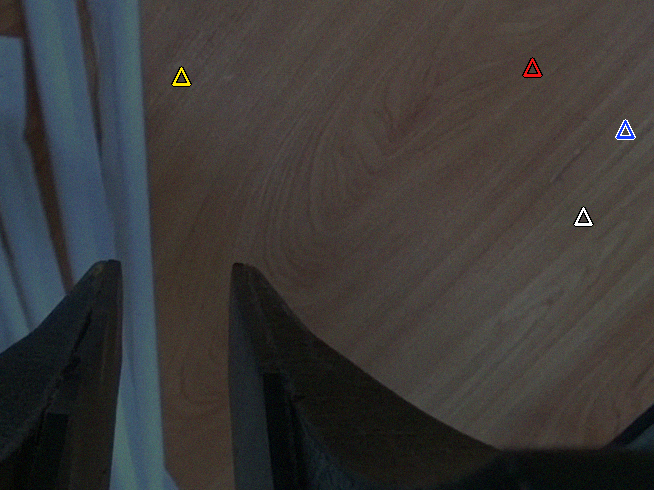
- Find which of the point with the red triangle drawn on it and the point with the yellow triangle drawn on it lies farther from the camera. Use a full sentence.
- Of the pair the point with the red triangle drawn on it and the point with the yellow triangle drawn on it, the one farther out is the point with the red triangle drawn on it.
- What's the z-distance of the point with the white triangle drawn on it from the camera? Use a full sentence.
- The point with the white triangle drawn on it is at a depth of 27.0 cm.
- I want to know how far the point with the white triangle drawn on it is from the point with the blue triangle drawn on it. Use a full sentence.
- Between the point with the white triangle drawn on it and the point with the blue triangle drawn on it, the distance is 3.0 cm.
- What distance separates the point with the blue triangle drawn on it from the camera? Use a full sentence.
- Seen from the camera, the point with the blue triangle drawn on it lies at a depth of 25.6 cm.
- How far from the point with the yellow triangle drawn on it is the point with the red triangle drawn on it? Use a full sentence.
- Taking depth into account, the point with the red triangle drawn on it and the point with the yellow triangle drawn on it are 9.8 cm apart.
